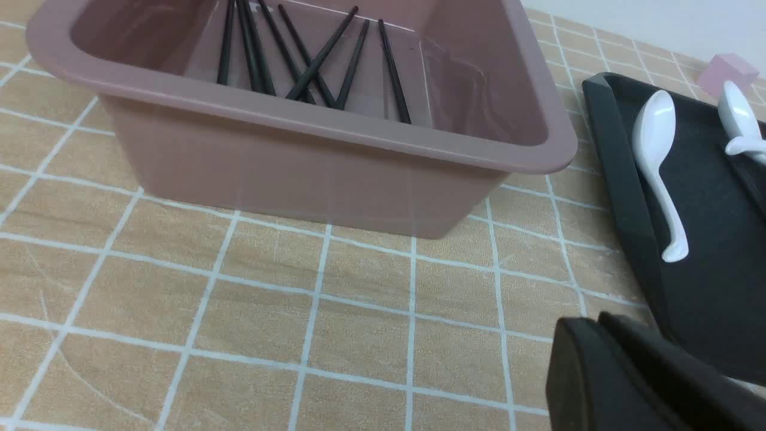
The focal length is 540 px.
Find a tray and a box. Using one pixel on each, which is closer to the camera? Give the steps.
Tray: at (622, 197), depth ≈ 33.6 cm
Box: at (298, 173), depth ≈ 24.6 cm
Depths: 24.6 < 33.6
Answer: box
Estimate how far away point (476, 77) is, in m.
0.347
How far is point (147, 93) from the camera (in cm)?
19.0
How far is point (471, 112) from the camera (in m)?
0.343
